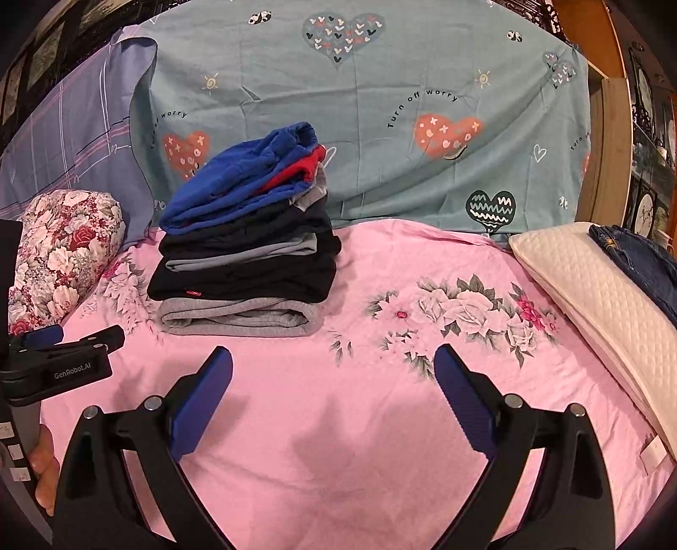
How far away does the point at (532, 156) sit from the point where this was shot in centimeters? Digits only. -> 47.7
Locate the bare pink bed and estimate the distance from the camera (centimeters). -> (381, 423), 23.8 centimeters
